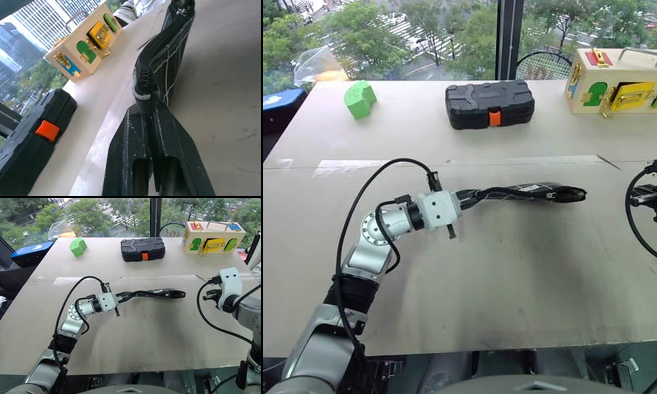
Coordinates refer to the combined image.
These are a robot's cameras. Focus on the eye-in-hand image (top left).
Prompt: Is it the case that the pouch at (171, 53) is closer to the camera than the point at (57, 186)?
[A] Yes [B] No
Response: [A] Yes

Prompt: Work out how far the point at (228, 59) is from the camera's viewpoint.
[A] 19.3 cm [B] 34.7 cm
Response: [A] 19.3 cm

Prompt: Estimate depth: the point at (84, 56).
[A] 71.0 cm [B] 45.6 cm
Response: [B] 45.6 cm

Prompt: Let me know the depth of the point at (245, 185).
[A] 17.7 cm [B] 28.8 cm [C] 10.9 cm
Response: [C] 10.9 cm

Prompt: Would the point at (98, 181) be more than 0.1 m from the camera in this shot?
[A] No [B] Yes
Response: [B] Yes

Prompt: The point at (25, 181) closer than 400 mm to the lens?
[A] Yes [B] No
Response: [A] Yes

